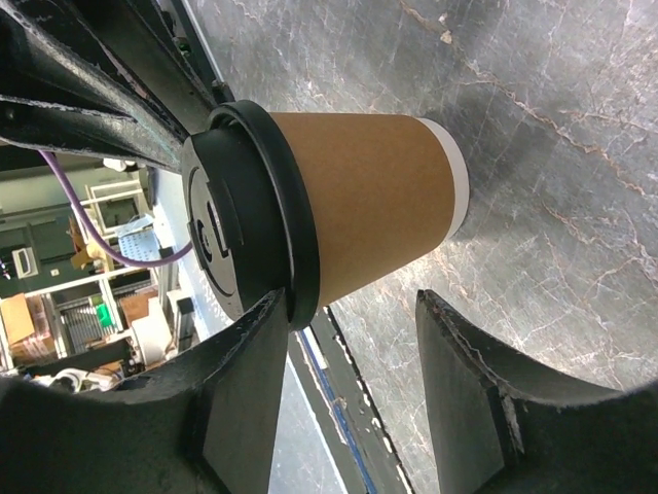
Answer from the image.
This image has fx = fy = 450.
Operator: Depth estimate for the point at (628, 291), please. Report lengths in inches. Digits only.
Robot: 5.5
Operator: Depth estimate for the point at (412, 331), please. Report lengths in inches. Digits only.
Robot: 10.0
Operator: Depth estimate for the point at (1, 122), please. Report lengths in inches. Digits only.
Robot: 6.9
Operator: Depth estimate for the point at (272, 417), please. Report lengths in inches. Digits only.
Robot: 4.6
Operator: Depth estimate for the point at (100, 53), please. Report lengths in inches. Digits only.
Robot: 6.1
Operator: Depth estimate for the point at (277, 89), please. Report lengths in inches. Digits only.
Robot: 12.8
